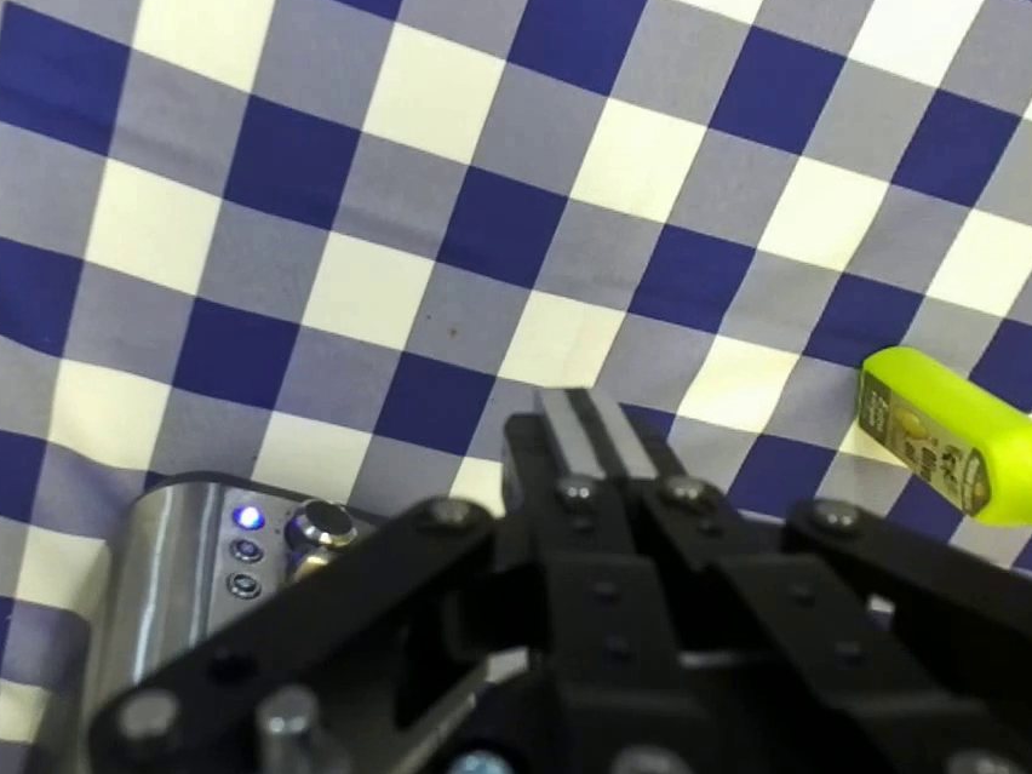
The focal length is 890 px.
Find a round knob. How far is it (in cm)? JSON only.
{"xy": [319, 527], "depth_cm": 33.0}
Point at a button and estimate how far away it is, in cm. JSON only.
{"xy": [244, 584], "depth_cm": 30.0}
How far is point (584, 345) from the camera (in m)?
0.39
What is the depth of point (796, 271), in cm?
38.7
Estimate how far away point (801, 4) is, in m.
0.34
